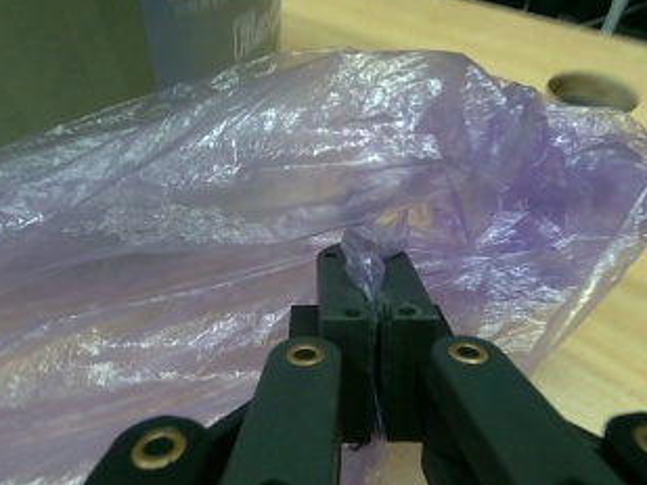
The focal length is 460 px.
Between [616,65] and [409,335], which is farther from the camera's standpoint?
[616,65]

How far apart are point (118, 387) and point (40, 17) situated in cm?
13.4

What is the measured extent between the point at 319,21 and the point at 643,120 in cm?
22.0

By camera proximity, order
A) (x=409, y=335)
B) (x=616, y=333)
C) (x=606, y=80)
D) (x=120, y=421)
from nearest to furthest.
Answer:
(x=409, y=335), (x=120, y=421), (x=616, y=333), (x=606, y=80)

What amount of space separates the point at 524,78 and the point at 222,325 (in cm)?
24.0

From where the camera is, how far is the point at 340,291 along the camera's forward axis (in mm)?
88

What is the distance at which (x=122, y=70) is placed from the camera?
0.19 metres

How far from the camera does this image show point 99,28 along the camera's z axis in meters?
0.17

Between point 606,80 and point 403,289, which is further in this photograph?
point 606,80

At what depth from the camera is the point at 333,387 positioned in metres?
0.06

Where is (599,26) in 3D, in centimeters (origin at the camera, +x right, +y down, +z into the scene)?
(98.4, -77.2, 162.0)

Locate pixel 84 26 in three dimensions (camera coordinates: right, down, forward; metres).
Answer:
(-0.089, -0.081, 0.169)

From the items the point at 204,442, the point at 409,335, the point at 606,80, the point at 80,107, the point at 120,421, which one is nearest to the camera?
the point at 204,442

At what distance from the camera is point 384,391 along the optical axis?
0.260 ft

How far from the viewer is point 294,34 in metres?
0.32

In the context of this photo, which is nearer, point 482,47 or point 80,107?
point 80,107

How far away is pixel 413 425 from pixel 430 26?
0.32 metres

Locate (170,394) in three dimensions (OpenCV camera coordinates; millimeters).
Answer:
(-42, 42, 125)

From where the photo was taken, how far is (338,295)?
86 mm

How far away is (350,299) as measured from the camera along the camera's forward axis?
85 millimetres

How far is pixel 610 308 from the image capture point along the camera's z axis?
16.6 cm

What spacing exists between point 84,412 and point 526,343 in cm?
12.5
